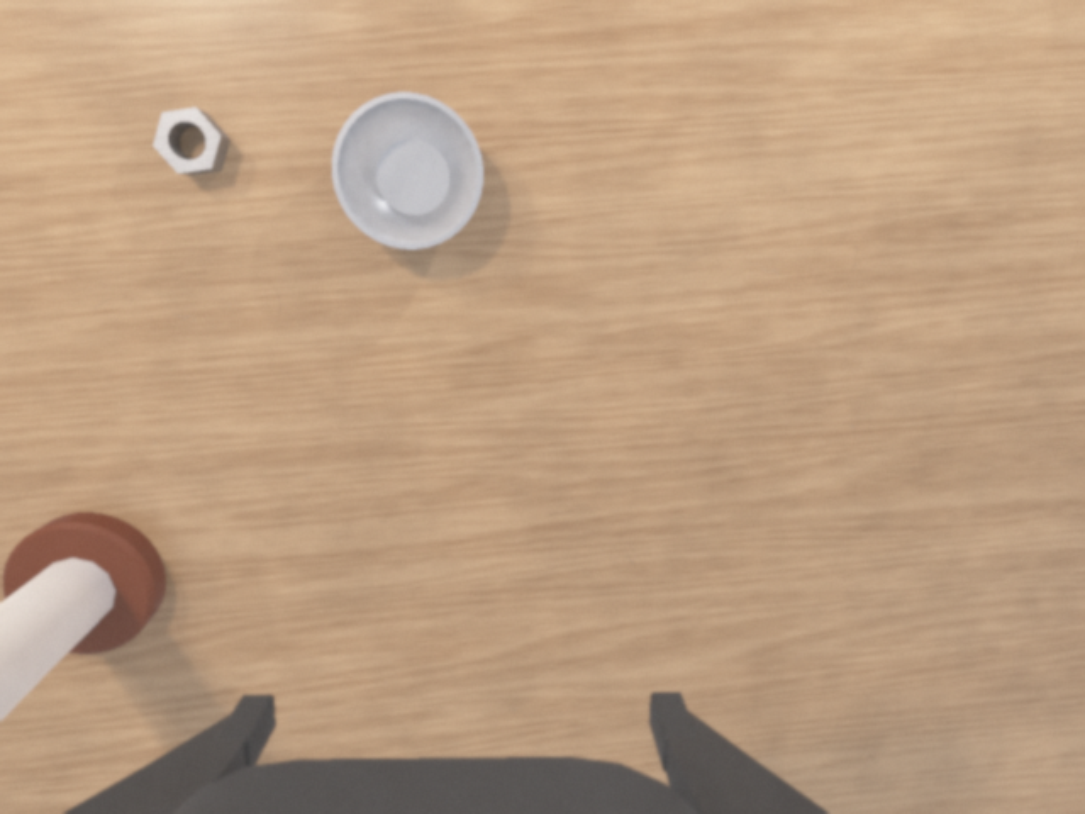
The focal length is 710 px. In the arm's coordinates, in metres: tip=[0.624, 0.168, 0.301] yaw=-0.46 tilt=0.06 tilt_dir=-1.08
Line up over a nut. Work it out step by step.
Nut: at (173, 134)
Going straight down, the gripper lands at: (474, 396)
Offset right in the picture ≈ -0.166 m
Offset up in the picture ≈ 0.152 m
Picture right, in the arm's axes = (cos(yaw), sin(yaw)) = (cos(-0.46), sin(-0.46)) = (0.896, -0.444)
Picture up, in the arm's axes = (-sin(yaw), cos(yaw)) = (0.444, 0.896)
Move = offset right × picture right + offset up × picture up = -0.166 × (0.896, -0.444) + 0.152 × (0.444, 0.896) = (-0.081, 0.210) m
Target = tip + move = (0.624, 0.168) + (-0.081, 0.210) = (0.543, 0.378) m
Distance to move = √((-0.081)² + 0.210²) = 0.225 m
Lined up already (within 0.02 m)? 0.225 ≥ 0.02, so no
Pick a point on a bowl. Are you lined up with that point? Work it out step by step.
Bowl: at (407, 170)
Going straight down, the gripper lands at: (474, 396)
Offset right in the picture ≈ -0.038 m
Offset up in the picture ≈ 0.137 m
Picture right, in the arm's axes = (cos(yaw), sin(yaw)) = (cos(-0.46), sin(-0.46)) = (0.896, -0.444)
Picture up, in the arm's axes = (-sin(yaw), cos(yaw)) = (0.444, 0.896)
Move = offset right × picture right + offset up × picture up = -0.038 × (0.896, -0.444) + 0.137 × (0.444, 0.896) = (0.027, 0.140) m
Target = tip + move = (0.624, 0.168) + (0.027, 0.140) = (0.651, 0.308) m
Distance to move = √(0.027² + 0.140²) = 0.143 m
Lined up (within 0.02 m)? 0.143 ≥ 0.02, so no
